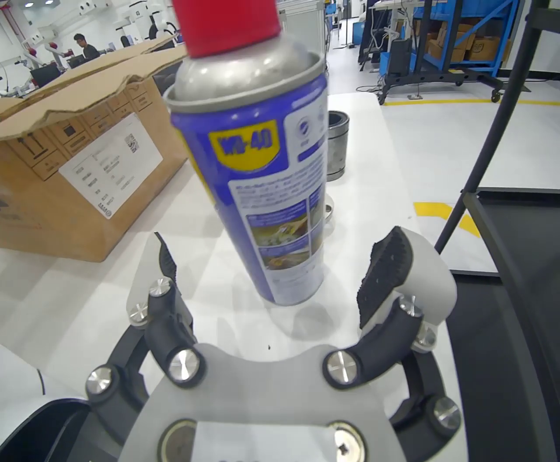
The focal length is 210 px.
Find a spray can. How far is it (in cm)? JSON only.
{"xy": [246, 100], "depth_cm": 6.1}
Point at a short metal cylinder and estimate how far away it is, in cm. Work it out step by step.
Position in the image: (339, 120)
Opposite edges: (336, 178), (339, 111)
Apparent size = sqrt((339 - 336)**2 + (178 - 111)**2) = 67 px
True size ~ 7.8 cm
Distance from the camera = focal length * true size / apparent size = 210 * 7.8 / 67 = 24.4 cm
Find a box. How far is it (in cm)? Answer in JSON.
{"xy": [82, 164], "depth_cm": 21.5}
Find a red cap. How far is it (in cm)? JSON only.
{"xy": [242, 23], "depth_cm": 5.8}
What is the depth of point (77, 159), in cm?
21.0
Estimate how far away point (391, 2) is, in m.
1.822
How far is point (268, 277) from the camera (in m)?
0.137
